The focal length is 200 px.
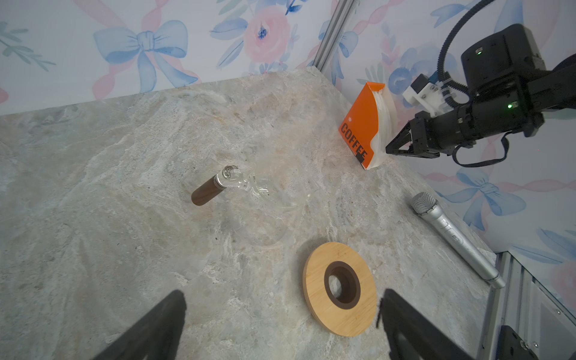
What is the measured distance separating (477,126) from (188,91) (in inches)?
20.34

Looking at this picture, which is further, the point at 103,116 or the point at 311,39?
the point at 311,39

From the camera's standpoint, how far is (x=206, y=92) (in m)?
0.44

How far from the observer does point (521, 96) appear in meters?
0.27

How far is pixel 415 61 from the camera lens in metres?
0.51

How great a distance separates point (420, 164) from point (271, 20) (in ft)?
1.77

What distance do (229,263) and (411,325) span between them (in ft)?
0.84

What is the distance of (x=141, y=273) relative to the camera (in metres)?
0.25

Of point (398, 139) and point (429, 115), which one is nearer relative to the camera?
point (429, 115)

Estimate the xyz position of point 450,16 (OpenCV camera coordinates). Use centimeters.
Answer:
(36.3, -34.2, 43.9)

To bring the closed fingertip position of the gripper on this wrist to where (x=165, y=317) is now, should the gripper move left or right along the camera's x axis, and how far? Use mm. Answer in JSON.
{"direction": "left", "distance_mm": 44}

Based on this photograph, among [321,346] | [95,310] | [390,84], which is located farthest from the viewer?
[390,84]

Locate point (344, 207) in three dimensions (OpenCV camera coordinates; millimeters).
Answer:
(124, 45, 410)

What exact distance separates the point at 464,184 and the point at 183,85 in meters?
0.73

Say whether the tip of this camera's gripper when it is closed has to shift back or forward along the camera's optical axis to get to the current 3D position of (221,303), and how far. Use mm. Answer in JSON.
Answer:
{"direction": "forward", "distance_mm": 168}

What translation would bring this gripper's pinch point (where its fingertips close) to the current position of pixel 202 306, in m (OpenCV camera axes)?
(-0.100, 0.093, 0.159)

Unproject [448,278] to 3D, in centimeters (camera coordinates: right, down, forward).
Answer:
(33.8, 18.0, 41.0)

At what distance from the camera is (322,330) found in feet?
0.94

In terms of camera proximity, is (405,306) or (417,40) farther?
(417,40)

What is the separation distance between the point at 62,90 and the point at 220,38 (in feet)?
0.93

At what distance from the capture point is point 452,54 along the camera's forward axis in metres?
0.46

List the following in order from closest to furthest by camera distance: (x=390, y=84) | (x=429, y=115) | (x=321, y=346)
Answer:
(x=321, y=346)
(x=429, y=115)
(x=390, y=84)

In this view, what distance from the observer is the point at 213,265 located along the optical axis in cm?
28.0

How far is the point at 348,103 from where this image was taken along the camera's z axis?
0.62 metres

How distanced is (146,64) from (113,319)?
0.38 meters

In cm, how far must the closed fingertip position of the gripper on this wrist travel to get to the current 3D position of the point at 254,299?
21.0

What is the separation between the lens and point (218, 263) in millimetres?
284
